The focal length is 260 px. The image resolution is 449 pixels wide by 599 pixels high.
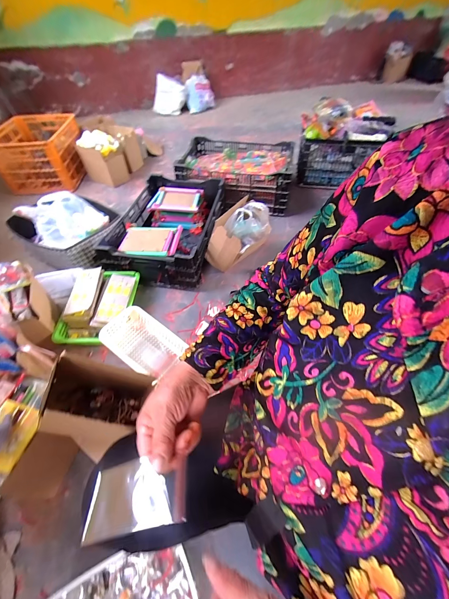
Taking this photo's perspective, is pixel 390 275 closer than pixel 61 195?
Yes

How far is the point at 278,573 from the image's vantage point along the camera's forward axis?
287 mm

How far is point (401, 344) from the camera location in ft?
0.531

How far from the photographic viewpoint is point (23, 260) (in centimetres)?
131.5

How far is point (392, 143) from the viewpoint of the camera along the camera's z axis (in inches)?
7.52

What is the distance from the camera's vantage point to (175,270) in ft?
3.310

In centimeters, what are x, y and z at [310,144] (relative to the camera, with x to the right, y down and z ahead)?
(48.3, -87.5, 144.3)

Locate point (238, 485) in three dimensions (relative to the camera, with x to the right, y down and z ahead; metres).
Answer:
(0.017, 0.228, 0.314)

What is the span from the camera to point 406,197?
0.178m

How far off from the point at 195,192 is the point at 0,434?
3.927ft

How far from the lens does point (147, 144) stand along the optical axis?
2076 millimetres

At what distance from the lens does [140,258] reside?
1015 mm

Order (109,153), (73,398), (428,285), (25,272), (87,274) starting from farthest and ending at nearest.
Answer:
(109,153)
(87,274)
(25,272)
(73,398)
(428,285)

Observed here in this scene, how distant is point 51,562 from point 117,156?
6.152 feet

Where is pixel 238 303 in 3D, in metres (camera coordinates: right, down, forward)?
(0.022, 0.006, 0.383)

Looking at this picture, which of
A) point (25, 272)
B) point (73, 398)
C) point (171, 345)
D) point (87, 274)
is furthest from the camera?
point (87, 274)

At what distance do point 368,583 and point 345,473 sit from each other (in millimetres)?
61

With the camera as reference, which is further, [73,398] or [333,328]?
[73,398]

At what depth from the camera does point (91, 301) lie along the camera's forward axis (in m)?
0.972

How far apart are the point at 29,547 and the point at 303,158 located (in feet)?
6.267

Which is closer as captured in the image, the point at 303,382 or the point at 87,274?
the point at 303,382

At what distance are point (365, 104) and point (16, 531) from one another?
221.1 cm

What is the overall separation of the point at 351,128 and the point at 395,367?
65.30 inches
